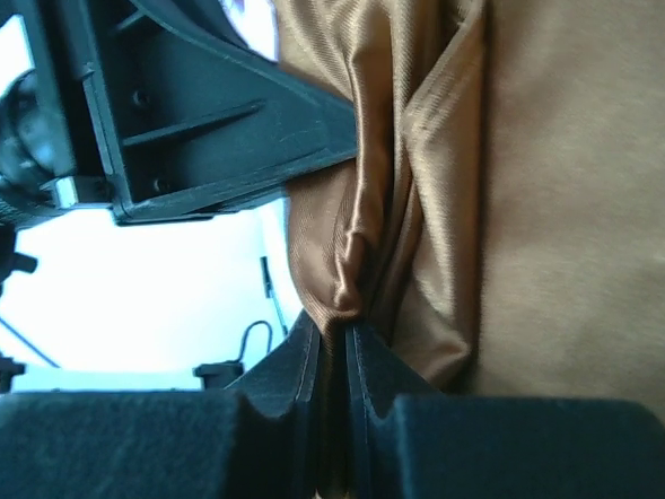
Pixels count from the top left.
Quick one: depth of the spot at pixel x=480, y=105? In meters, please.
0.099 meters.

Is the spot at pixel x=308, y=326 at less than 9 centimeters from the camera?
No.

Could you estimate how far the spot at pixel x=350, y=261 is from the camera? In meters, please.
0.116 meters.

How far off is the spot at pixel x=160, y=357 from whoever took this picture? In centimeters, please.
87.8 centimeters.

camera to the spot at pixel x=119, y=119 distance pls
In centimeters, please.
14.5 centimeters.

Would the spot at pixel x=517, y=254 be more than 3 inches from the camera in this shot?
Yes.

